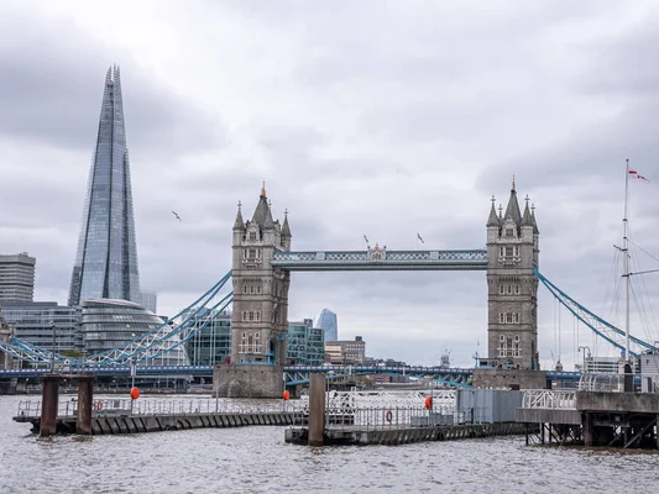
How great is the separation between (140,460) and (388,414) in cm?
2146

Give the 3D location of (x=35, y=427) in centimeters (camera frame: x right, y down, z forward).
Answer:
(-2043, 1257, 7646)

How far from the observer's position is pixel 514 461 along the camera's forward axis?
64593mm

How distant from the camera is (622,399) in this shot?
221 ft

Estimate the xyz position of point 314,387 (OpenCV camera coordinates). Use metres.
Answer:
(-0.88, 8.32, 65.43)

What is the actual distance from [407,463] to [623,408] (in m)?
14.7

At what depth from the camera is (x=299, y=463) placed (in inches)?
2391

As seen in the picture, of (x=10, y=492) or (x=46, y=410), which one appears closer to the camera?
(x=10, y=492)

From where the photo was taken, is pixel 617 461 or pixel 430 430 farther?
pixel 430 430

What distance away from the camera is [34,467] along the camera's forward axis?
188 feet

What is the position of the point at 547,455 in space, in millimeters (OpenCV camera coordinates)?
(13218, 12656, 67176)

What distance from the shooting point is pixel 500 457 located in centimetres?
6684

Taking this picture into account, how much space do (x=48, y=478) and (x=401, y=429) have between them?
27.9m

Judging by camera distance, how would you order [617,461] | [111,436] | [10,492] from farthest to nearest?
[111,436] → [617,461] → [10,492]

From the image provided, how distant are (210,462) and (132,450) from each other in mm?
7263

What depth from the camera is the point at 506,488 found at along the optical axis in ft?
175

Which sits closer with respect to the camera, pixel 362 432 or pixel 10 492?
pixel 10 492

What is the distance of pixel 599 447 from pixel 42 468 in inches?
1356

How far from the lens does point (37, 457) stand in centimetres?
6165

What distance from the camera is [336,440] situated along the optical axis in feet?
227

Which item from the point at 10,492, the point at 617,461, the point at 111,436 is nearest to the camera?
the point at 10,492

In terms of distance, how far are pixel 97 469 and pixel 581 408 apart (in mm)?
30319

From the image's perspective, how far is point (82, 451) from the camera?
212ft
